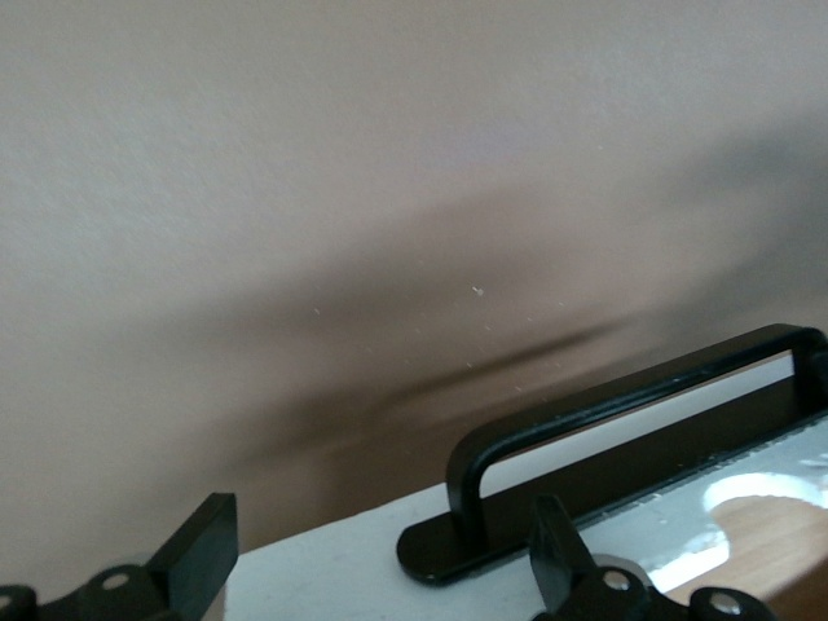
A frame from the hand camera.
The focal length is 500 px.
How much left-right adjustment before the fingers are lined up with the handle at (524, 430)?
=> It's 1.9 inches to the right.
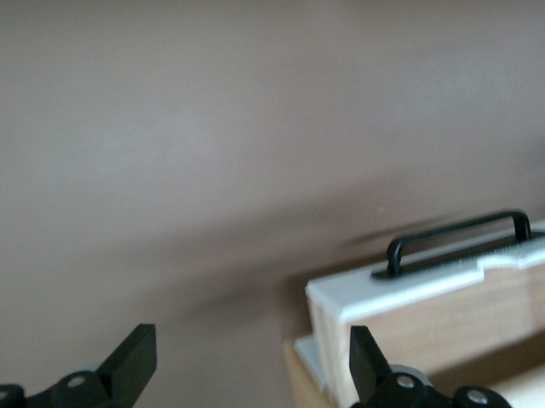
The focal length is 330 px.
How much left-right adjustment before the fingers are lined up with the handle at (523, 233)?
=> It's 10.7 inches to the right.
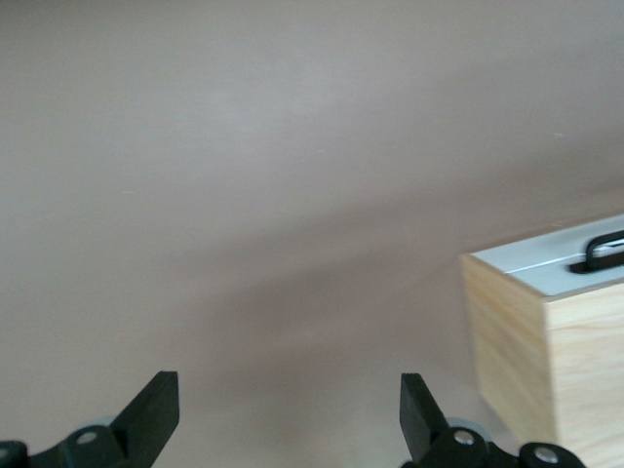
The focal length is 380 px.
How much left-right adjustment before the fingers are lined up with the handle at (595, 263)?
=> It's 13.3 inches to the right.
